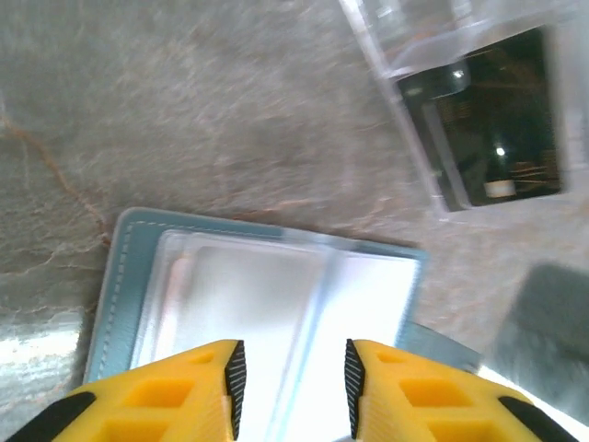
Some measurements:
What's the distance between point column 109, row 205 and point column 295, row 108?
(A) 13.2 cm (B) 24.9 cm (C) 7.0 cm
(C)

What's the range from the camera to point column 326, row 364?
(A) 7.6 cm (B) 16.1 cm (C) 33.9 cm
(B)

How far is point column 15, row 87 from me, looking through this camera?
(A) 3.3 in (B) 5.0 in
(A)

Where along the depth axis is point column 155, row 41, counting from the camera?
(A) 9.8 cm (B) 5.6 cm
(A)

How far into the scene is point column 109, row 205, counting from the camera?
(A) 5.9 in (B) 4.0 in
(B)

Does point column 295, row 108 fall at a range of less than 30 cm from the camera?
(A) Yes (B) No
(A)

